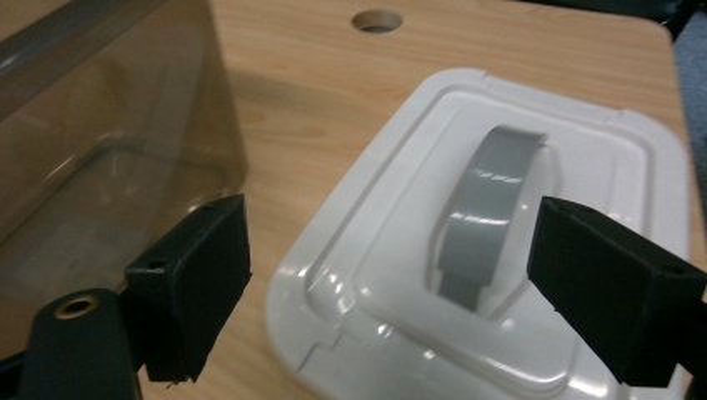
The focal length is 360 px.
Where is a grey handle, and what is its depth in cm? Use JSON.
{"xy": [491, 207], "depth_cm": 15.7}
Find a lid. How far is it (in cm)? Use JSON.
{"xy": [401, 275], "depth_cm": 18.4}
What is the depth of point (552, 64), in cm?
29.3
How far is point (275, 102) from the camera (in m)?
0.28
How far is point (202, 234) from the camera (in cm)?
7.0
